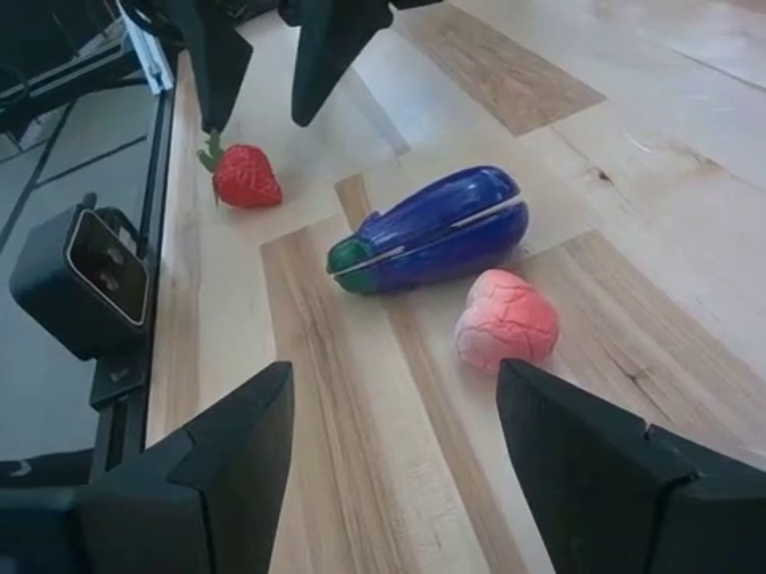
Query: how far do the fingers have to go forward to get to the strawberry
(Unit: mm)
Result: 166mm.
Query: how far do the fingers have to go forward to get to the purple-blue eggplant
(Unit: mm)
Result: 76mm.
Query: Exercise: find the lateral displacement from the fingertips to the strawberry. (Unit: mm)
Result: Left: 63mm.
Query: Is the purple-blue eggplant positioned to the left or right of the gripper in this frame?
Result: Right.
